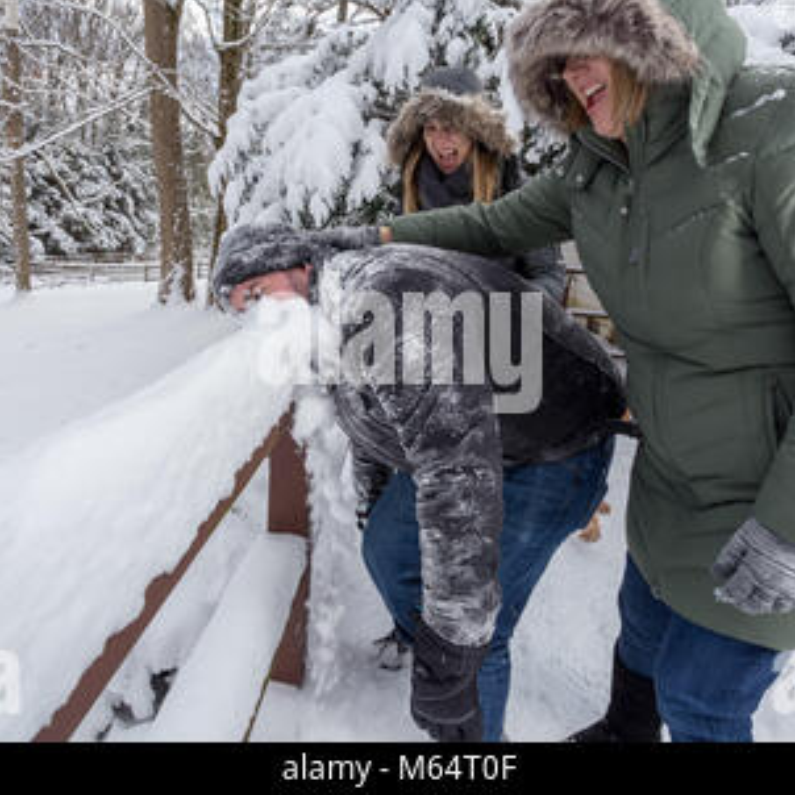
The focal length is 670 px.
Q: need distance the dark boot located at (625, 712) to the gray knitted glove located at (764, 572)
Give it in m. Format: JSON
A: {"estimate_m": 0.715}
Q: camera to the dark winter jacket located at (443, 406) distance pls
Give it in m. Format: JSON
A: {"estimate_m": 0.981}
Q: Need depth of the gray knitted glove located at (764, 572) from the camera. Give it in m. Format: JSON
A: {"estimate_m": 0.952}
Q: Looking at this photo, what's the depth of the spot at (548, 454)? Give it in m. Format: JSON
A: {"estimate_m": 1.238}
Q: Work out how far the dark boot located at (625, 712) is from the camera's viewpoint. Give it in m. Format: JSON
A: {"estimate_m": 1.490}
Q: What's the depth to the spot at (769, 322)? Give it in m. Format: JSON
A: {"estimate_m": 0.947}
